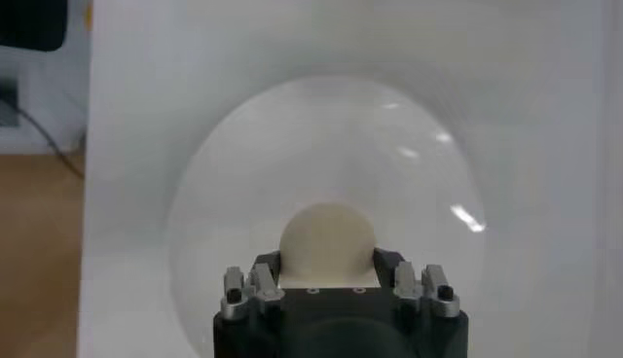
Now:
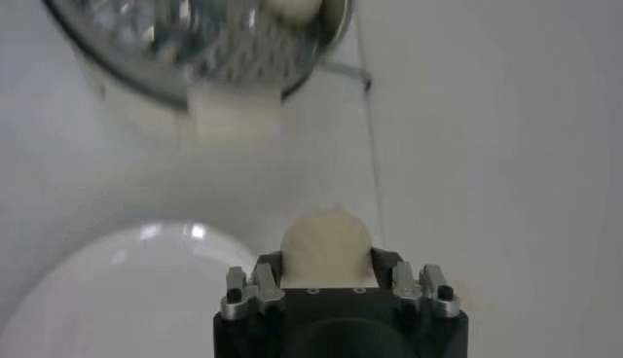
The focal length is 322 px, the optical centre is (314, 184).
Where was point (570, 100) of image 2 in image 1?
out of view
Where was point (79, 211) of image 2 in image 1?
[261, 40]
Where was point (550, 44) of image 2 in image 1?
out of view
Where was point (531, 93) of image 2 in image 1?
out of view
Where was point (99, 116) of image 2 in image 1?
out of view
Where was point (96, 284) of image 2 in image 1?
[278, 134]
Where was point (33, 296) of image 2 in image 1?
[215, 130]
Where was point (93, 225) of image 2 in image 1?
[276, 60]
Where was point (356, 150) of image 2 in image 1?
[602, 21]
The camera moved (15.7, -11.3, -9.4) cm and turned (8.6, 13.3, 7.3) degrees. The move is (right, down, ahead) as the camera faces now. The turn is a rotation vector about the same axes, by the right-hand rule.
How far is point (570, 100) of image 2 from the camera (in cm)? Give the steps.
Same point in image 1: out of view, so can't triangulate
Depth by eye ≈ 89.8 cm
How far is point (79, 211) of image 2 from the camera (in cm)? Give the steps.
Same point in image 1: (261, 40)
Lens distortion: small
Corrected for the turn = (261, 40) rotated by (-8.6, -13.3, -7.3) degrees = (169, 99)
Parallax in y = 99 − 211 = -112 px
Pixels from centre = 99 − 184 = -85 px
Depth = (focal length × move down − pixels from centre × move ahead) ÷ parallax = (322 × (-11.3) − (-85) × (-9.4)) ÷ (-112) = (-3638.6 − 799) ÷ (-112) = -4437.6 ÷ (-112) = 39.6 cm
